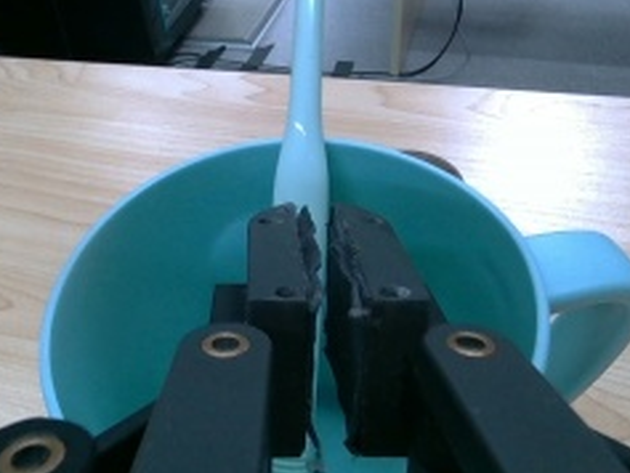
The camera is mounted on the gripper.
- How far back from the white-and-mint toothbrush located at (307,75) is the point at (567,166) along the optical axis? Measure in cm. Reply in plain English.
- Relative to the camera, the point at (567,166) is deeper than the white-and-mint toothbrush located at (307,75) by 15.2 centimetres.
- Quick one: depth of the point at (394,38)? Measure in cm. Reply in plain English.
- The point at (394,38) lies at roughly 144.5 centimetres from the camera.
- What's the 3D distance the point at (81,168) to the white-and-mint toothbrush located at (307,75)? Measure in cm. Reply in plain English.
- The actual distance between the point at (81,168) and the white-and-mint toothbrush located at (307,75) is close to 20.7 centimetres.
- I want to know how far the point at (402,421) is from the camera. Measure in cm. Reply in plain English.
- The camera sees the point at (402,421) at a depth of 8.1 centimetres.
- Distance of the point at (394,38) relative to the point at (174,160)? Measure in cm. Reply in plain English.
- The straight-line distance between the point at (174,160) and the point at (394,38) is 127.0 centimetres.
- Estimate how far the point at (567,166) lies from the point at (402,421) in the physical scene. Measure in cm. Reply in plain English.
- The point at (402,421) and the point at (567,166) sit about 22.4 centimetres from each other.
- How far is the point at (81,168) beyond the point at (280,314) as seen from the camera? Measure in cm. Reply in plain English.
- The additional distance from the camera to the point at (81,168), beyond the point at (280,314), is 21.2 centimetres.
